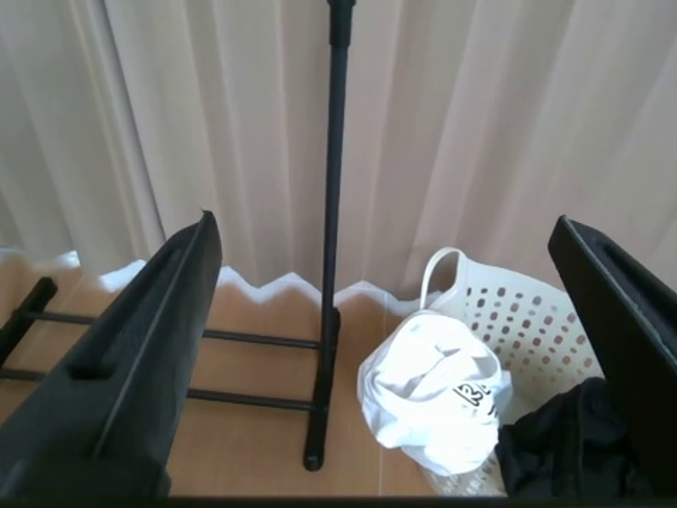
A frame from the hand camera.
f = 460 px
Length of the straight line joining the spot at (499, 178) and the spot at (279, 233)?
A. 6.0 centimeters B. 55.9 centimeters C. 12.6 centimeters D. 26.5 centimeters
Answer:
B
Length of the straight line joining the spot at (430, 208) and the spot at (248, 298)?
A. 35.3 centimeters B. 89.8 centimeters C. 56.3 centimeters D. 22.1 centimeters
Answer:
C
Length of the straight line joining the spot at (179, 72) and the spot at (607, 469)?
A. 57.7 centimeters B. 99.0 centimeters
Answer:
B
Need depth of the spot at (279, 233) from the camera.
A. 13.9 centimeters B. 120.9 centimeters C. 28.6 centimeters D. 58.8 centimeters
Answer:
B
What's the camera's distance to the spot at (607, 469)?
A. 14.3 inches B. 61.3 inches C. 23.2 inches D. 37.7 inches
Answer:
C
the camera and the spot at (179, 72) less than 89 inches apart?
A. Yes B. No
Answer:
A
